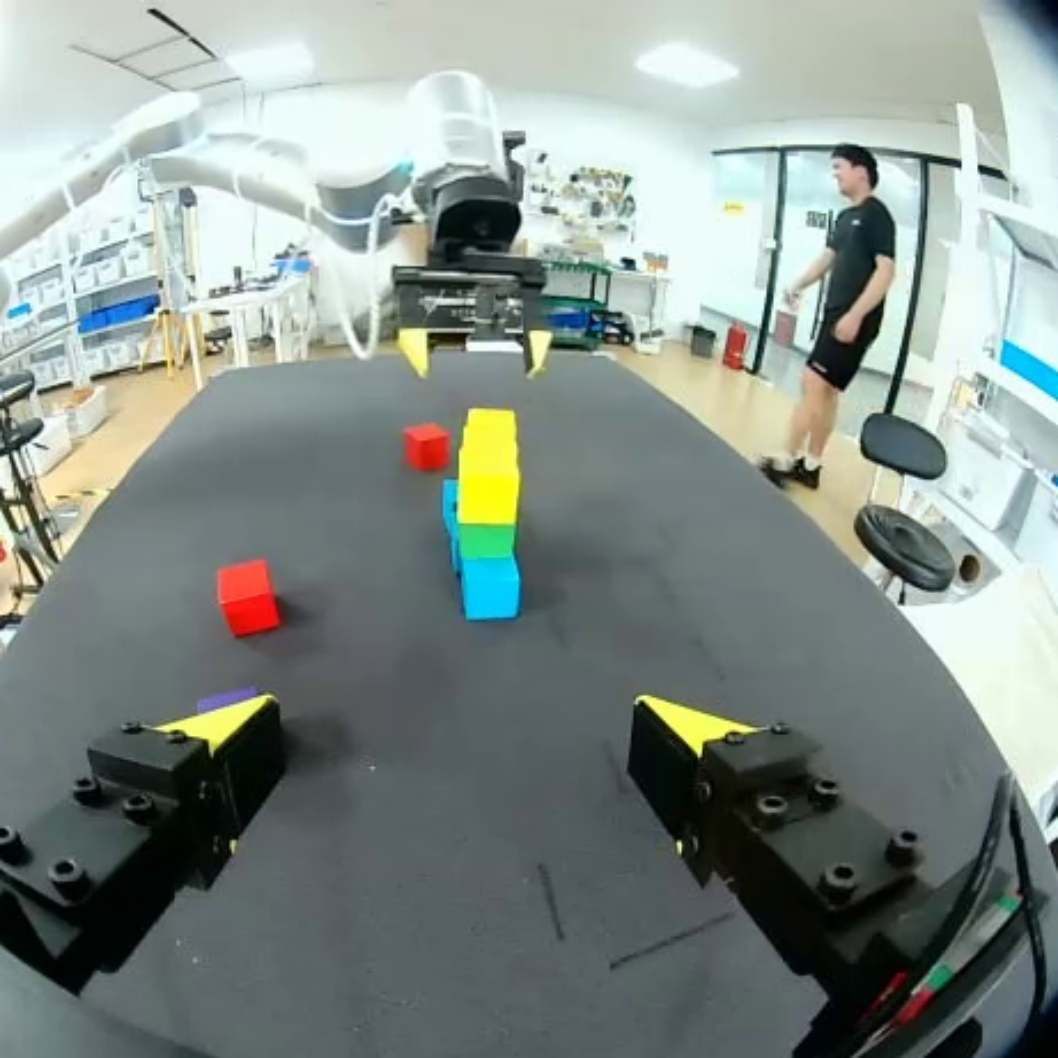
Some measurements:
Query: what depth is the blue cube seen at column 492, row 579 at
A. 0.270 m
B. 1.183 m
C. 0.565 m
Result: A
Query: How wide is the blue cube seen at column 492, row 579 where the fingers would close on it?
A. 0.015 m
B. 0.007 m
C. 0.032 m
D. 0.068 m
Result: C
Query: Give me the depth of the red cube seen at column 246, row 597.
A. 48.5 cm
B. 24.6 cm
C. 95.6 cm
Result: B
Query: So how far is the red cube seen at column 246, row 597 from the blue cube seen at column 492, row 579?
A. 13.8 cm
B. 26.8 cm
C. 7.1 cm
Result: A
